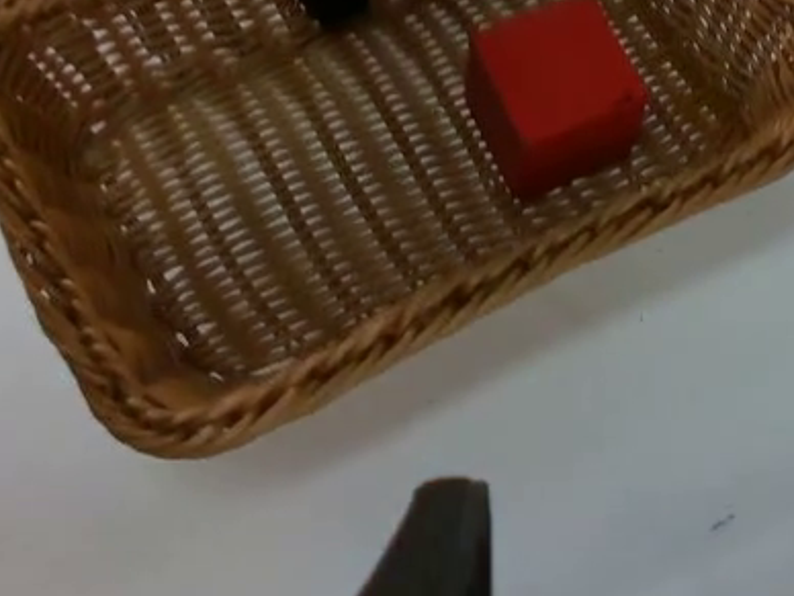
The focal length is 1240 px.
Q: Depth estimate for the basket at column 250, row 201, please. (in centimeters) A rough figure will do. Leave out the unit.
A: 55
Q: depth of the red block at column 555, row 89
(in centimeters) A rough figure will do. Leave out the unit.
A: 52
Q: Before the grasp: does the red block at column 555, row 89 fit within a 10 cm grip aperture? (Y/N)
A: Y
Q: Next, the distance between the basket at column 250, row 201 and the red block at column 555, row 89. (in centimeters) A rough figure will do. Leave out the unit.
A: 15
